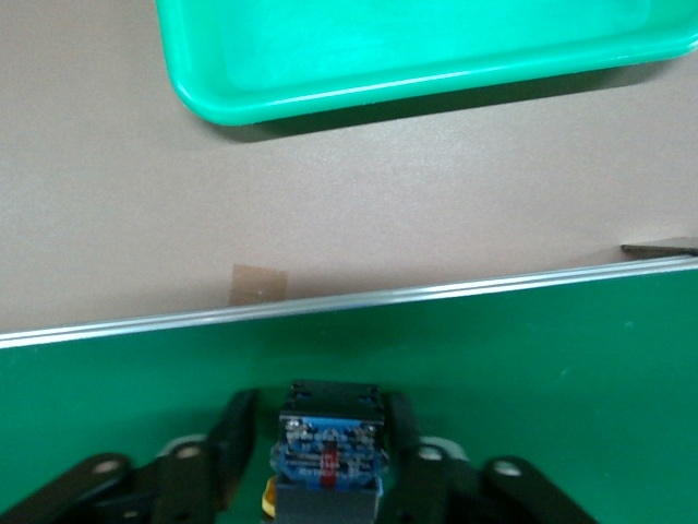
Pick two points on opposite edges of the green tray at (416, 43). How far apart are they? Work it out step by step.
Real span: about 21.6 cm
Edge pixels: (166, 62), (645, 62)
Span in pixels = 645 - 166 = 479 px
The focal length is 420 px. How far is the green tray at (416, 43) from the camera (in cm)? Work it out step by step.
Depth = focal length * real span / span in pixels = 420 * 21.6 / 479 = 18.9 cm
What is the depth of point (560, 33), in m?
0.206
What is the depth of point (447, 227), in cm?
21.9
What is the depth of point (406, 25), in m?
0.208
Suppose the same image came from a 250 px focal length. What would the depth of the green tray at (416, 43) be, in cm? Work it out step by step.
Depth = focal length * real span / span in pixels = 250 * 21.6 / 479 = 11.3 cm
